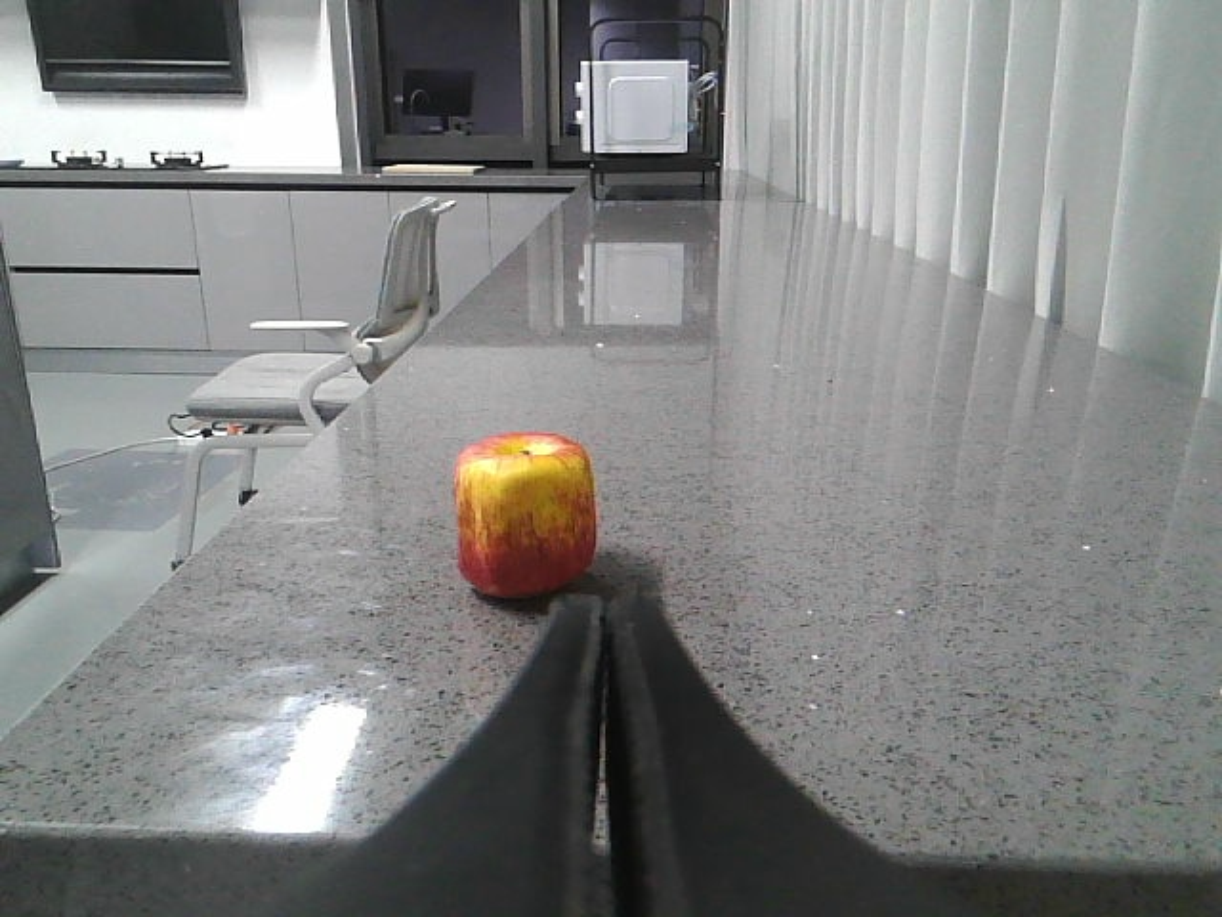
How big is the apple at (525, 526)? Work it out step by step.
Physical size ≈ 7.6 cm
Edge pixels: (525, 432), (525, 597)
Size in pixels = 597 − 432 = 165 px
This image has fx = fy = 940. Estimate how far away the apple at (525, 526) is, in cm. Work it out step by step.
Distance = focal length × physical size / size in pixels = 940 × 7.6 / 165 = 43.3 cm
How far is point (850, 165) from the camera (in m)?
1.999
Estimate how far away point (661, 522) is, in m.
0.502
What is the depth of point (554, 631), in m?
0.108
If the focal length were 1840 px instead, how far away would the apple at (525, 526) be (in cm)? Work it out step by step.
Distance = focal length × physical size / size in pixels = 1840 × 7.6 / 165 = 84.8 cm
